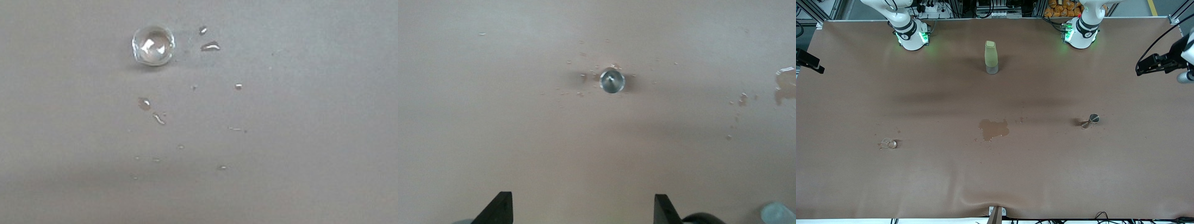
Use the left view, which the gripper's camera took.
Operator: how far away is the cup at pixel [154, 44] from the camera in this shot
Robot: The depth of the cup at pixel [154, 44] is 0.609m.
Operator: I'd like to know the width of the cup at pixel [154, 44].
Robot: The cup at pixel [154, 44] is roughly 0.057m across.
